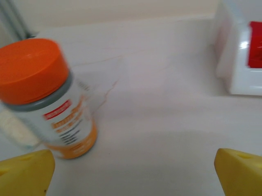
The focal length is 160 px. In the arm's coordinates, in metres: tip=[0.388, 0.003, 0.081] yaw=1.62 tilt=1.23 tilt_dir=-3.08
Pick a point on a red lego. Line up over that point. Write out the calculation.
Red lego: pixel (256, 55)
Where the gripper would land: (138, 191)
Offset right in the image: about 0.170 m
Offset up in the image: about 0.155 m
Image right, in the arm's axes = (cos(yaw), sin(yaw)) = (cos(1.62), sin(1.62)) = (-0.049, 0.999)
Image up, in the arm's axes = (-sin(yaw), cos(yaw)) = (-0.999, -0.049)
Move = offset right * image right + offset up * image up = 0.170 * (-0.049, 0.999) + 0.155 * (-0.999, -0.049) = (-0.163, 0.162) m
New position = tip + move = (0.388, 0.003) + (-0.163, 0.162) = (0.225, 0.165) m
Distance to move = sqrt((-0.163)^2 + 0.162^2) = 0.230 m
Lined up before moving (within 0.02 m)? 0.230 >= 0.02, so no
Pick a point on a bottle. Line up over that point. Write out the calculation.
Bottle: pixel (41, 94)
Where the gripper would land: (138, 191)
Offset right in the image: about -0.057 m
Offset up in the image: about 0.033 m
Image right, in the arm's axes = (cos(yaw), sin(yaw)) = (cos(1.62), sin(1.62)) = (-0.049, 0.999)
Image up, in the arm's axes = (-sin(yaw), cos(yaw)) = (-0.999, -0.049)
Move = offset right * image right + offset up * image up = -0.057 * (-0.049, 0.999) + 0.033 * (-0.999, -0.049) = (-0.030, -0.059) m
New position = tip + move = (0.388, 0.003) + (-0.030, -0.059) = (0.358, -0.056) m
Distance to move = sqrt((-0.030)^2 + (-0.059)^2) = 0.066 m
Lined up before moving (within 0.02 m)? 0.066 >= 0.02, so no
